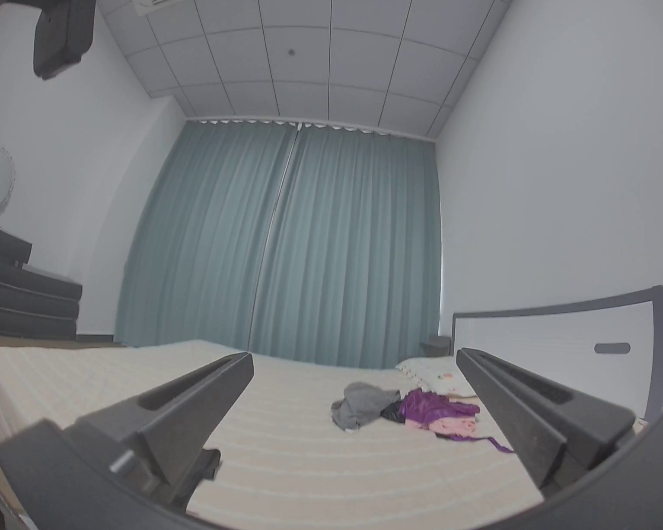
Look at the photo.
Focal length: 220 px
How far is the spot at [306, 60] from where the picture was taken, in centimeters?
158.5 cm.

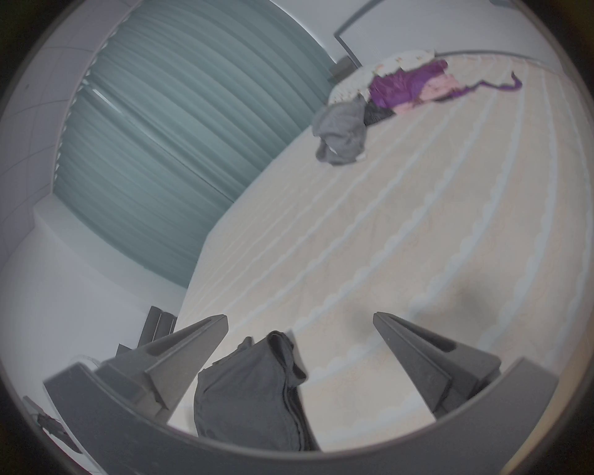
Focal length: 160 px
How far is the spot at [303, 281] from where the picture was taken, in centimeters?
26.8 cm.

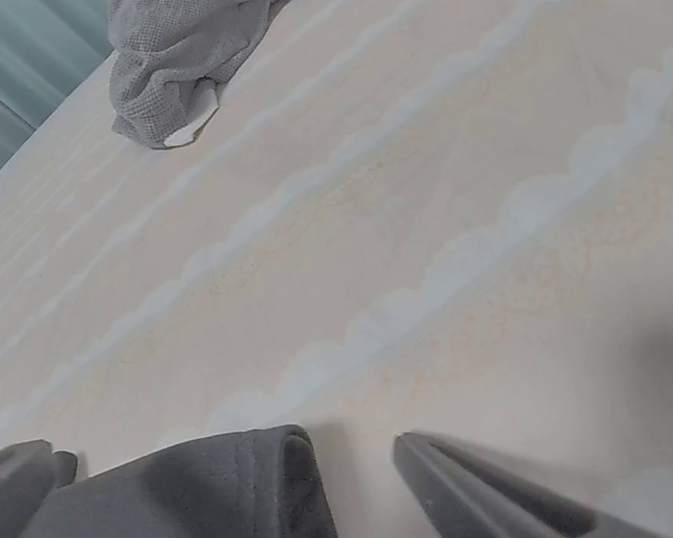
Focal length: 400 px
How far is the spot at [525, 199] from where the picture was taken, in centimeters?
12.0 cm.

